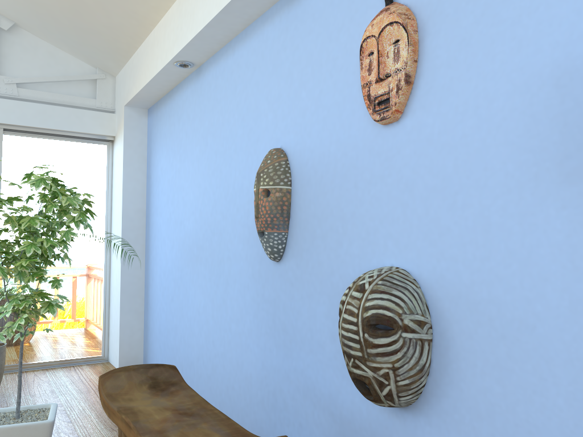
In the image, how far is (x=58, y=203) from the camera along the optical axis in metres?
2.36

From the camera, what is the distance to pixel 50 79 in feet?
14.1

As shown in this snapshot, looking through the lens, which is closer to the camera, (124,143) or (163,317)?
(163,317)

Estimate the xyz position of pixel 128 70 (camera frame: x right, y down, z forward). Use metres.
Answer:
(-1.35, -1.22, 4.18)

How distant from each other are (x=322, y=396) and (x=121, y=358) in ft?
8.67

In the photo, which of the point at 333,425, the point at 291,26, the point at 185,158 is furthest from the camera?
the point at 185,158

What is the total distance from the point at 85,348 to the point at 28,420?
2.19 metres

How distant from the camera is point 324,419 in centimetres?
202

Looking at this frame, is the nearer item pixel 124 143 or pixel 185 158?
pixel 185 158

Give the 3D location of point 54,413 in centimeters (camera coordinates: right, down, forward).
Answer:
(-110, 91, 235)

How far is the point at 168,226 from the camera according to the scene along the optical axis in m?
3.78

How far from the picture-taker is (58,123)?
14.0 feet

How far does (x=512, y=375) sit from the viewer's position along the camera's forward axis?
1318mm

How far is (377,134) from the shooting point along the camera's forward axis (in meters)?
1.80

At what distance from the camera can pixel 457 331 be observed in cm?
147

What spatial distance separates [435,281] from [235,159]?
5.13 ft

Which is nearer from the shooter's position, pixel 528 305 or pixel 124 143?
pixel 528 305

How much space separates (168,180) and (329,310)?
221 cm

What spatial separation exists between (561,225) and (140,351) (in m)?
3.74

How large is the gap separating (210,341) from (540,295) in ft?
7.10

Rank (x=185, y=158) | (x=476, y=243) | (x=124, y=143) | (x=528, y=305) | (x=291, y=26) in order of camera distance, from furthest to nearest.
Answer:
(x=124, y=143)
(x=185, y=158)
(x=291, y=26)
(x=476, y=243)
(x=528, y=305)

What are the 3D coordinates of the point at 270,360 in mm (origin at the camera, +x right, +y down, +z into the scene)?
(-99, 677, 2405)

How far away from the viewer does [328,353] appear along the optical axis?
2.01 meters
